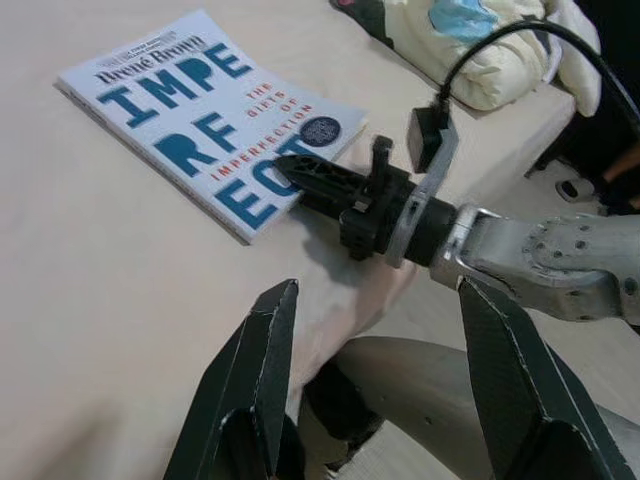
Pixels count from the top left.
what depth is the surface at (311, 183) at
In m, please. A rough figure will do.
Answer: That's 0.29 meters.
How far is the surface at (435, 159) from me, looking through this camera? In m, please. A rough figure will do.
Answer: Maybe 0.29 meters.
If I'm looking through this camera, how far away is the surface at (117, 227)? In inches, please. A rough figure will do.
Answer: 9 inches from the camera.
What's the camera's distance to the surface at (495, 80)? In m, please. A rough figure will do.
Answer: About 0.52 meters from the camera.
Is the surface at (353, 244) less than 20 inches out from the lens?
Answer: Yep
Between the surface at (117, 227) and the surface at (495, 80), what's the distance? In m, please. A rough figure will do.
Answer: About 0.49 meters.
